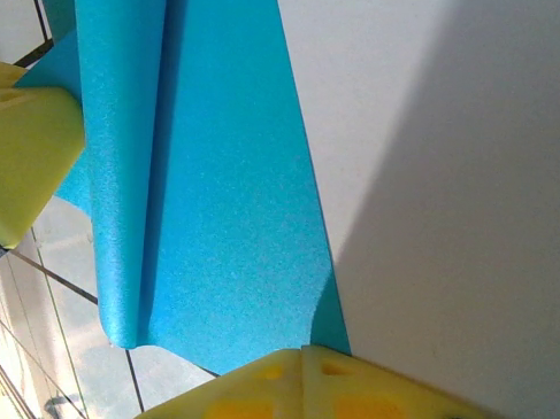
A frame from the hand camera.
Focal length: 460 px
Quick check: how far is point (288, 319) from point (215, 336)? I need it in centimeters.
3.3 centimeters
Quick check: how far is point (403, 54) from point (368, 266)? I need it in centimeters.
3.4 centimeters
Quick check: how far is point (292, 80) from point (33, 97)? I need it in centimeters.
7.6 centimeters
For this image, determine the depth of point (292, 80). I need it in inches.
3.0 inches
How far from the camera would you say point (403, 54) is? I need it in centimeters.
6.0 centimeters
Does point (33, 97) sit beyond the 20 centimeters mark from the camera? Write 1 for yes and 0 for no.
0
